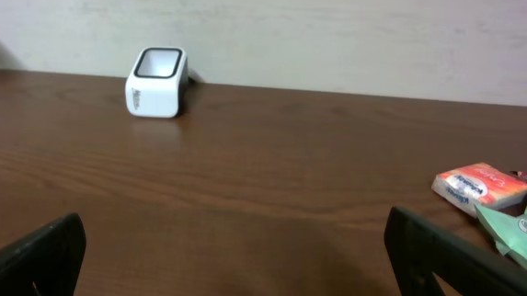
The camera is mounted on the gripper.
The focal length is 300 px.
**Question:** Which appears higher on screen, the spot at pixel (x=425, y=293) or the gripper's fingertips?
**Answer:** the gripper's fingertips

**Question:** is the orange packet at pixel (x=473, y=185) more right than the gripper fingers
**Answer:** yes

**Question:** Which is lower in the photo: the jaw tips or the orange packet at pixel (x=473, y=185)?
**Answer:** the jaw tips

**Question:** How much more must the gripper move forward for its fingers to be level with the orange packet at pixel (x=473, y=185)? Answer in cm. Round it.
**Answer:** 21

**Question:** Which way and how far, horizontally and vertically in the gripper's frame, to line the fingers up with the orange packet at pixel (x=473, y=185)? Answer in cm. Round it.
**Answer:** right: 28, down: 13

